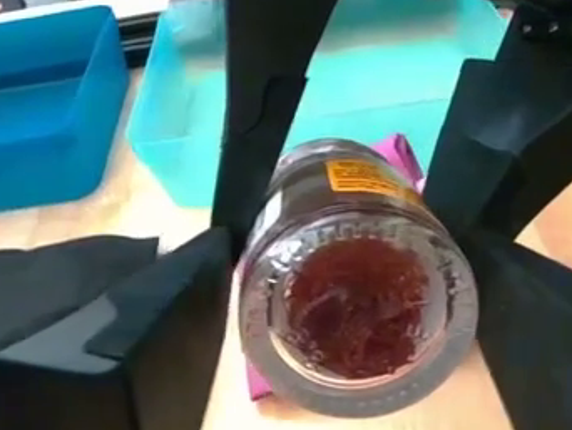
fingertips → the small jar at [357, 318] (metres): 0.02
